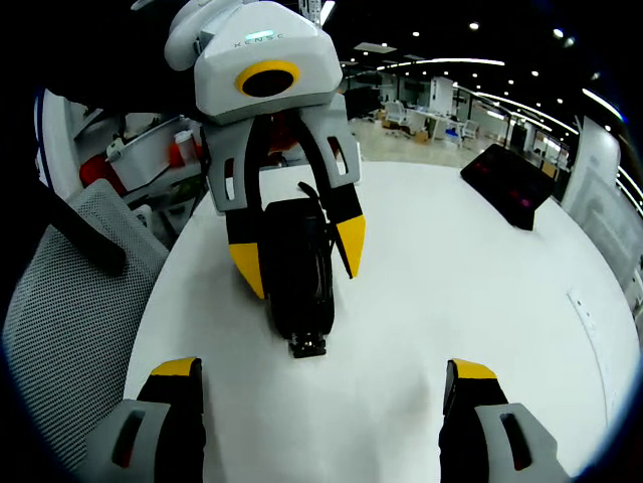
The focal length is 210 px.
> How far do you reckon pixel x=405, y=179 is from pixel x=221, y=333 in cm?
40.0
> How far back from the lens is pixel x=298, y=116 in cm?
11.4
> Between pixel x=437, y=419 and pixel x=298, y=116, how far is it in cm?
22.8
